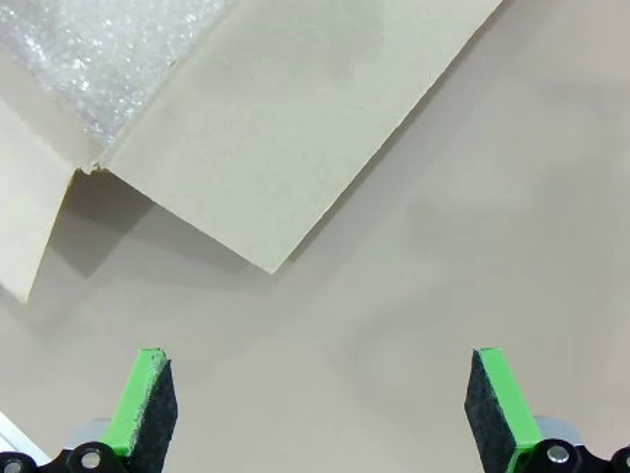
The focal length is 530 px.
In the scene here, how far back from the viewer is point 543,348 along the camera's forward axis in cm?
36.5

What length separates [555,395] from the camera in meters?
0.368

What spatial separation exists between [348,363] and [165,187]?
0.178m

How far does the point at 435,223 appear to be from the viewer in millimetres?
357

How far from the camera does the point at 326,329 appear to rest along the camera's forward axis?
1.191ft

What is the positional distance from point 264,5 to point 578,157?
24.9 cm

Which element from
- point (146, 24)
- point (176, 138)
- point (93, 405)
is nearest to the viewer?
point (176, 138)

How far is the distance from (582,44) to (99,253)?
391 mm

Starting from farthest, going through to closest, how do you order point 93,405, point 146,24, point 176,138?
point 93,405 → point 146,24 → point 176,138

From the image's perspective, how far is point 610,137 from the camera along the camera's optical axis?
1.152 ft

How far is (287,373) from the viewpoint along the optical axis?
0.366 meters

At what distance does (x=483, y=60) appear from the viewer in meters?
0.347

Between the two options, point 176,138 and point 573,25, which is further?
point 573,25

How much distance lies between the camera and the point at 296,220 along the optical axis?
0.324m

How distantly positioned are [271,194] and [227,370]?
0.138 metres

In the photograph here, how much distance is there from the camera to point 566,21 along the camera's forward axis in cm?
34.4

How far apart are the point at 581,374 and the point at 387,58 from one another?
0.280 metres

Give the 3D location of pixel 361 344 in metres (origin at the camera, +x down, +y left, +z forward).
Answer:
(0.076, -0.032, 0.364)

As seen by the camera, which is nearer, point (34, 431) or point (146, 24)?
point (146, 24)

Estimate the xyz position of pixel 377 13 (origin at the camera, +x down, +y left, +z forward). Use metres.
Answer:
(-0.130, -0.035, 0.286)

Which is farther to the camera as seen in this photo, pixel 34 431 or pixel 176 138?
pixel 34 431

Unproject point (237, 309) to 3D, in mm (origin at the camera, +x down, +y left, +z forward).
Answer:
(50, 54, 362)

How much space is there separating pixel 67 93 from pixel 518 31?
0.331 meters
